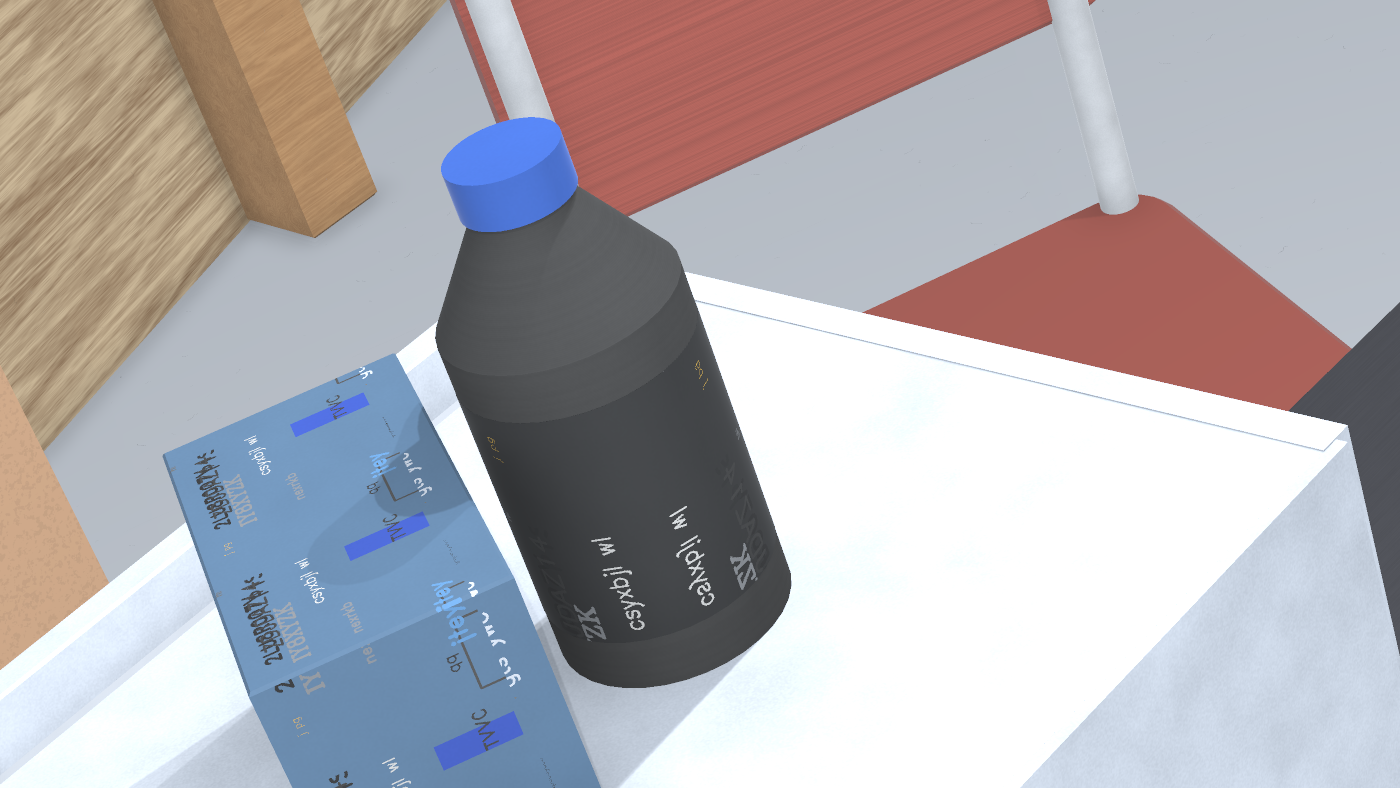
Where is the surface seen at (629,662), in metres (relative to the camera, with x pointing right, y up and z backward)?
(-0.018, -0.067, -0.780)

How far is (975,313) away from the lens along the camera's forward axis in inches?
85.79

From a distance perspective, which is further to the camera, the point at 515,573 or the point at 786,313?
the point at 786,313

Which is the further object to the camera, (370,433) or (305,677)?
(370,433)

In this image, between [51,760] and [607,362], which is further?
[51,760]

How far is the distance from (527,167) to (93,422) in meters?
2.752

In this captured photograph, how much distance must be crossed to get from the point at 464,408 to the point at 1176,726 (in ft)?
0.619

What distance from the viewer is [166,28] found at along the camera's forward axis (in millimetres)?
3556

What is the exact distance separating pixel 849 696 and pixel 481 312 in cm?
12.9

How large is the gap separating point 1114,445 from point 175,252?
9.393 feet

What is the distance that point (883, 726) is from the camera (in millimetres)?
744

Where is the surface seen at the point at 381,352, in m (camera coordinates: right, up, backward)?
(-0.342, 0.045, -3.343)

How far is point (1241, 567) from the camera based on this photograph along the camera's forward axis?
759 millimetres

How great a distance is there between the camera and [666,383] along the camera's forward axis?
745mm

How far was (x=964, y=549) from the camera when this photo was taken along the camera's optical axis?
2.600 feet

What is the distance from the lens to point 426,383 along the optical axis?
3.234 ft

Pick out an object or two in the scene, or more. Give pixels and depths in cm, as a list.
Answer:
- box [371, 597]: 70.7 cm

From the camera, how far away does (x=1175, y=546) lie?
30.22 inches
